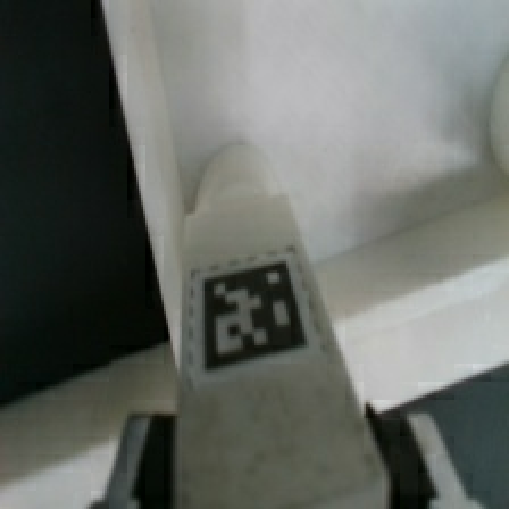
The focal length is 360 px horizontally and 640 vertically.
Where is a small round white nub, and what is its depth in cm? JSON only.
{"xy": [239, 171], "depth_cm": 11.8}
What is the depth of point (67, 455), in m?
0.13
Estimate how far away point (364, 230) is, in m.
0.14
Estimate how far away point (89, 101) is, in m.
0.13
